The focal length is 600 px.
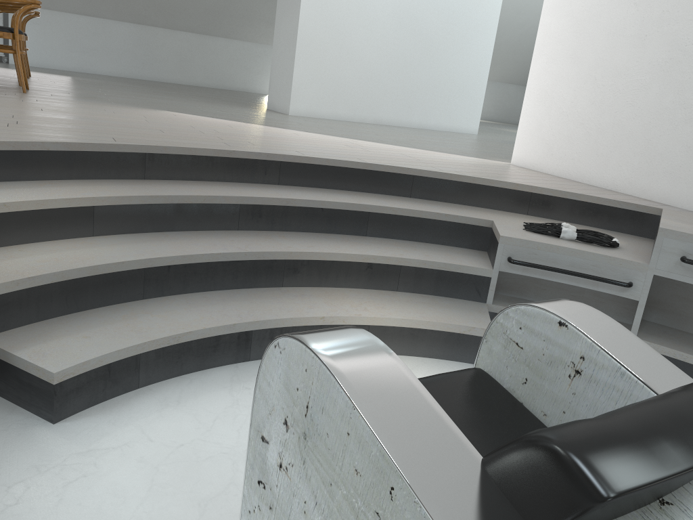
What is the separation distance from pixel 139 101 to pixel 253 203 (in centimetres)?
317

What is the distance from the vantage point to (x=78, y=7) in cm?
964

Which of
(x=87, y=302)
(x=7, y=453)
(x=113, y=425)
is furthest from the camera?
(x=87, y=302)

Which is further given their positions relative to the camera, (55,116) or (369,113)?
(369,113)

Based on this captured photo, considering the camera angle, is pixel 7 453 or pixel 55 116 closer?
pixel 7 453

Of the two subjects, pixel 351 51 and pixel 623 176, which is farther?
pixel 351 51

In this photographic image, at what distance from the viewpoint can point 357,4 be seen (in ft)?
21.5

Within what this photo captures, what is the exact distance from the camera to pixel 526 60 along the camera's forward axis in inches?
528

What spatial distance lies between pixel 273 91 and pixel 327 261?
15.1ft

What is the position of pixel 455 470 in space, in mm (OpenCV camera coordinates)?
(161, 337, 885)

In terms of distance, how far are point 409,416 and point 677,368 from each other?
73 cm

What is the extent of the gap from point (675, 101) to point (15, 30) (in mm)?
4733

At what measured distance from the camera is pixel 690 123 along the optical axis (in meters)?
3.30

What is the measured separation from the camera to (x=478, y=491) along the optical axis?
86cm

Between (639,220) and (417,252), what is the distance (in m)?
1.28

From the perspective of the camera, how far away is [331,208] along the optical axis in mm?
3111

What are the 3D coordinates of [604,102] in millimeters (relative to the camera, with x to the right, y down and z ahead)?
(1628, -879, 3783)

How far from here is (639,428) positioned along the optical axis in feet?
2.77

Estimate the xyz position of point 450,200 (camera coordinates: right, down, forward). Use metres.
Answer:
(0.61, -0.24, 3.52)

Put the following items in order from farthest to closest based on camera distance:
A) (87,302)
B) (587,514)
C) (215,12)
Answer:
1. (215,12)
2. (87,302)
3. (587,514)

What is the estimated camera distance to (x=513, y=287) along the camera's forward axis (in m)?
3.08

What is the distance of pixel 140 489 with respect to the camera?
161cm

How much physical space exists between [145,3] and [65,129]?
25.3 ft
